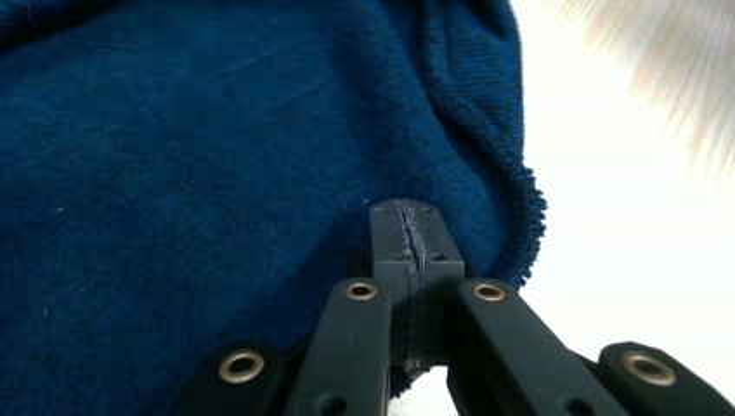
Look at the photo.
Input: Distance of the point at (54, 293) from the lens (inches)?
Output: 3.1in
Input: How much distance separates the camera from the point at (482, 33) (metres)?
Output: 0.142m
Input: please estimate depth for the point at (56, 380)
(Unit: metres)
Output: 0.073m
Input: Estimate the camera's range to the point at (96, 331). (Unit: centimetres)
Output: 7.8cm
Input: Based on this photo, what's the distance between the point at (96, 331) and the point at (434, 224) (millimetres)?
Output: 76mm
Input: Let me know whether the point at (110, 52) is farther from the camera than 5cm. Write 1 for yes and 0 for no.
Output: 1
